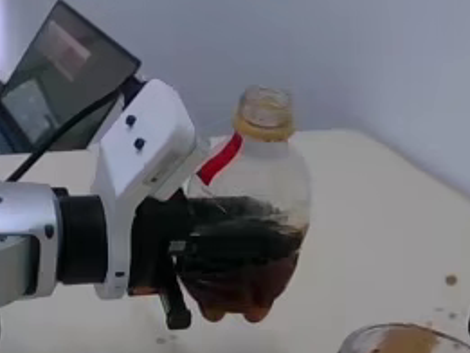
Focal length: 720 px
- Width across the yellow cap, please. [centimetres] Leave out the unit.
= 3.0
- What's the straight distance from the bottle @ (247, 193) over to the laptop @ (71, 67), in centimetres? Leave out the unit.
= 71.3
- Which object, the laptop or the yellow cap, has more distance to the camera?
= laptop
- Along the viewing direction, how far away is the bottle, in centimetres? Leave out the unit.
= 38.2
